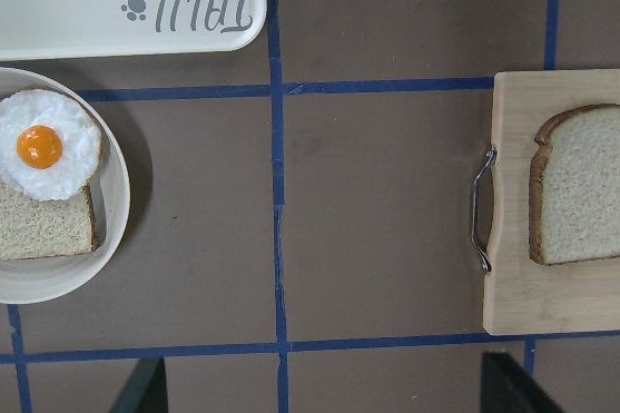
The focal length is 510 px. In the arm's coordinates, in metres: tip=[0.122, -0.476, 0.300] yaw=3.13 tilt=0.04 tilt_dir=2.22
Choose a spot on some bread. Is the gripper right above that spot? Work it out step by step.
Bread: at (587, 186)
Spot straight below the gripper: (287, 202)
Offset right in the image: about 0.260 m
Offset up in the image: about 0.012 m
Image right, in the arm's axes = (cos(yaw), sin(yaw)) = (cos(3.13), sin(3.13)) = (-1.000, 0.012)
Image up, in the arm's axes = (-sin(yaw), cos(yaw)) = (-0.012, -1.000)
Move = offset right * image right + offset up * image up = 0.260 * (-1.000, 0.012) + 0.012 * (-0.012, -1.000) = (-0.260, -0.009) m
Target = tip + move = (0.122, -0.476) + (-0.260, -0.009) = (-0.138, -0.485) m
Length of the move = sqrt((-0.260)^2 + (-0.009)^2) = 0.260 m
Lined up (within 0.02 m)? 0.260 >= 0.02, so no
